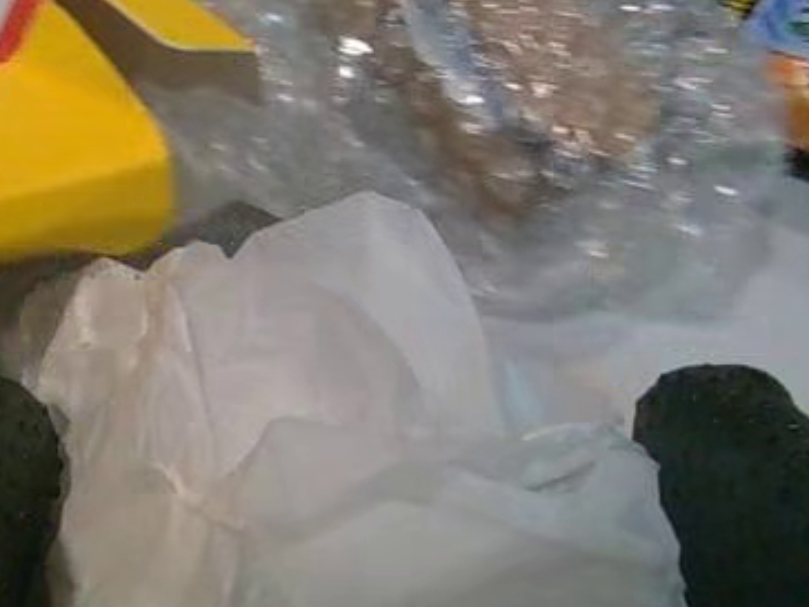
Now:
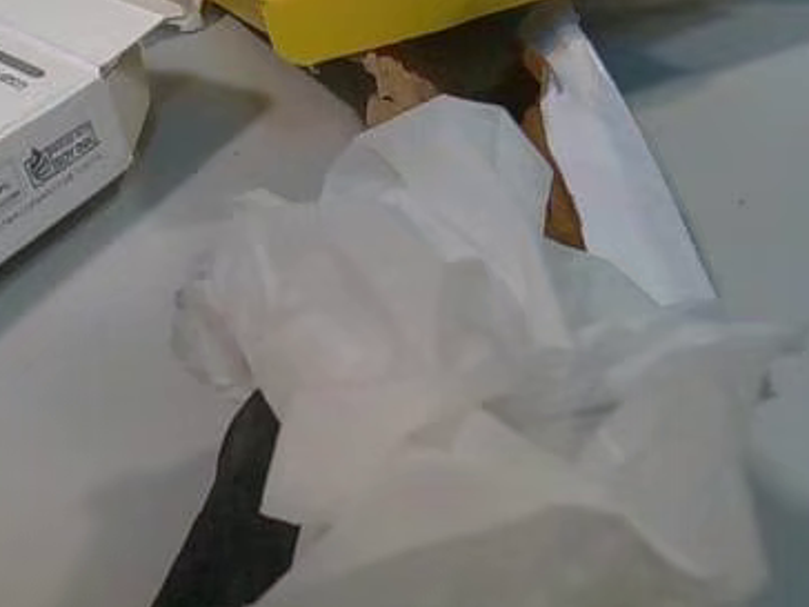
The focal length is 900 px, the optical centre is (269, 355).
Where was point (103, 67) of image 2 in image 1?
out of view
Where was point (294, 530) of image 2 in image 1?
on the gripper
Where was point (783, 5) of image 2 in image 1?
hidden
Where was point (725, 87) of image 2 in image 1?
hidden
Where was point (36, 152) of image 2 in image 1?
out of view
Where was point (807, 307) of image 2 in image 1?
out of view
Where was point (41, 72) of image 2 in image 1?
out of view
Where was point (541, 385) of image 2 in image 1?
out of view
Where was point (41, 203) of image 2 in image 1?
out of view
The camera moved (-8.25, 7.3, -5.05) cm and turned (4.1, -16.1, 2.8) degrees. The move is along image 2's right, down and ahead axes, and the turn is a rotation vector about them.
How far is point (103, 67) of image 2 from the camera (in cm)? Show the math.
Same point in image 1: out of view, so can't triangulate
Depth ≈ 17.6 cm
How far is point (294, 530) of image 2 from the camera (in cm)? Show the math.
Same point in image 1: it moves with the camera, so can't triangulate
Depth ≈ 6.9 cm
